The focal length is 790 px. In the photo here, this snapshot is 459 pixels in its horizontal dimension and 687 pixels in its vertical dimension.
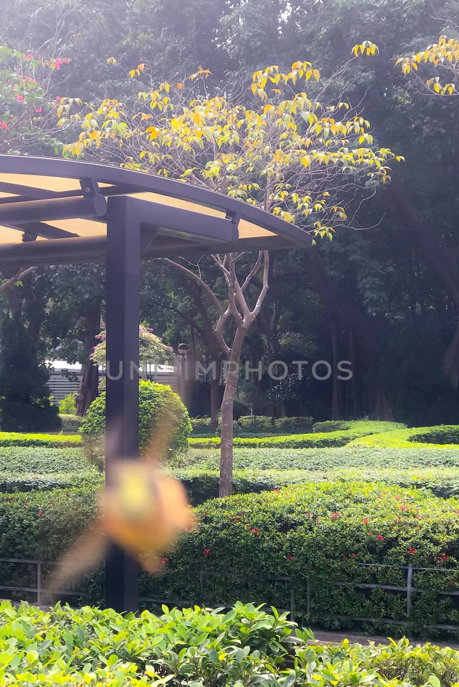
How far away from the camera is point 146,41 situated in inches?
777

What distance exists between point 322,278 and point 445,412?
4959 mm

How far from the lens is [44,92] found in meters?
12.3

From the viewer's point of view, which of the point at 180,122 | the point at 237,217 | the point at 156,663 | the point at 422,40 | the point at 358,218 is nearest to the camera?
the point at 156,663

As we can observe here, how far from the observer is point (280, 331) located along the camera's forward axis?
96.1 ft

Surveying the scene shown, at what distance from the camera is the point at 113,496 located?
428cm

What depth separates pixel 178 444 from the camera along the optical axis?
9885mm

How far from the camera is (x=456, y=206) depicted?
20.2m

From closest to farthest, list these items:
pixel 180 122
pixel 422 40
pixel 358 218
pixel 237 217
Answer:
pixel 237 217, pixel 180 122, pixel 422 40, pixel 358 218

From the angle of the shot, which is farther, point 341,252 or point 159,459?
point 341,252

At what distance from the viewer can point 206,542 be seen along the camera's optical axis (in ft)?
17.3

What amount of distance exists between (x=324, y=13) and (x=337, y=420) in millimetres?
11128

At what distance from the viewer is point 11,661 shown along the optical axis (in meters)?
2.66

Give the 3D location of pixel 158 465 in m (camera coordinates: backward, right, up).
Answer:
(-9.57, -0.87, -1.48)

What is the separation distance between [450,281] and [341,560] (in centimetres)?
1783

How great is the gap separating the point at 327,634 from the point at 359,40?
15.4 metres

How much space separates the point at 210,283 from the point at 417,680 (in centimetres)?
2102

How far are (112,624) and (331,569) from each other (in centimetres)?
226

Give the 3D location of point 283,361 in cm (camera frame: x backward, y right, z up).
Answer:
(-2767, 189, -65)

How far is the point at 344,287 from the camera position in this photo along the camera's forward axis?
22.0 m

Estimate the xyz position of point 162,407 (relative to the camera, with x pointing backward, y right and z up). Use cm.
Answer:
(-969, -83, -79)

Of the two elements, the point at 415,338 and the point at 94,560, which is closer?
the point at 94,560

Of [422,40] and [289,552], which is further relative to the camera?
[422,40]
